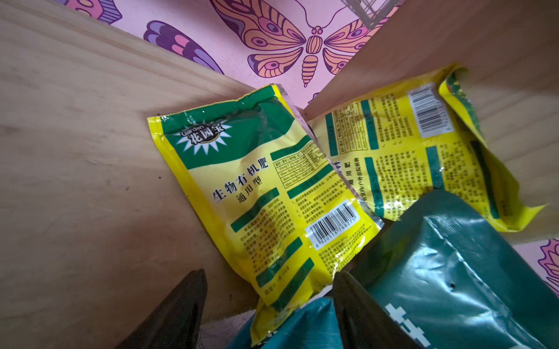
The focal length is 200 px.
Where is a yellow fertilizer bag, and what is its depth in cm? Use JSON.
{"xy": [286, 221], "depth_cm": 11.7}
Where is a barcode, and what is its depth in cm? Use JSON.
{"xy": [342, 217], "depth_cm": 13.0}
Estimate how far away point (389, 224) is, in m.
0.145
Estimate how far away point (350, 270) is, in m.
0.156
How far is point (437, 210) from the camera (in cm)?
12.4
